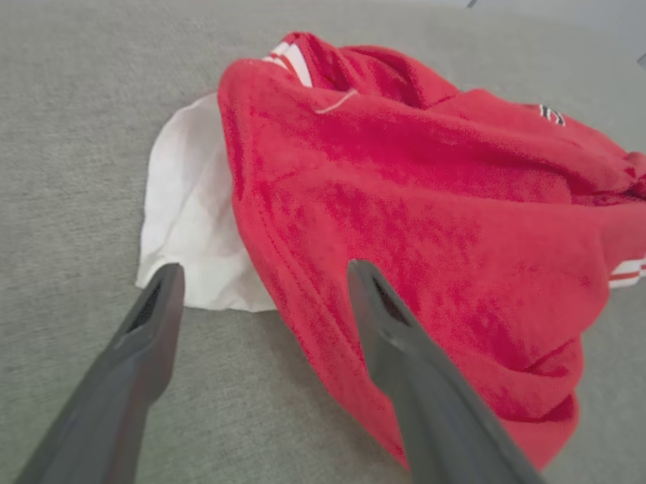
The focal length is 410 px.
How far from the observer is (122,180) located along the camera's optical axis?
0.172 m

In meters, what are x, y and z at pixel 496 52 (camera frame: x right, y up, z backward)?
(0.144, 0.159, -0.351)

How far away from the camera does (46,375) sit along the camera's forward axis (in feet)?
0.442

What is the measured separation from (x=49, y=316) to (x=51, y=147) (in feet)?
0.256

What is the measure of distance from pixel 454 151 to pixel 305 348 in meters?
0.110

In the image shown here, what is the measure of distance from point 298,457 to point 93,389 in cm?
11.3

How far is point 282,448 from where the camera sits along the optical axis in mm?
158

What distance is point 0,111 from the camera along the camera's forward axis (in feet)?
0.548

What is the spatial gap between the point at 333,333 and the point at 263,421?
0.149 feet

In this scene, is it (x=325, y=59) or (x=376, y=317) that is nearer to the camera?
(x=376, y=317)

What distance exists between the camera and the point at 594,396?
0.767ft

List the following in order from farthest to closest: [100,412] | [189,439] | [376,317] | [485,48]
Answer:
[485,48]
[189,439]
[376,317]
[100,412]

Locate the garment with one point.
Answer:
[405,197]

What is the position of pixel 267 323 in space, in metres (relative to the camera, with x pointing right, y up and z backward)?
(-0.023, -0.034, -0.171)

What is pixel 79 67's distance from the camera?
0.632ft

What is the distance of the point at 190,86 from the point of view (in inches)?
8.29

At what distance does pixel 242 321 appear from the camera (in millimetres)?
167

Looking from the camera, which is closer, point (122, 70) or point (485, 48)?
point (122, 70)
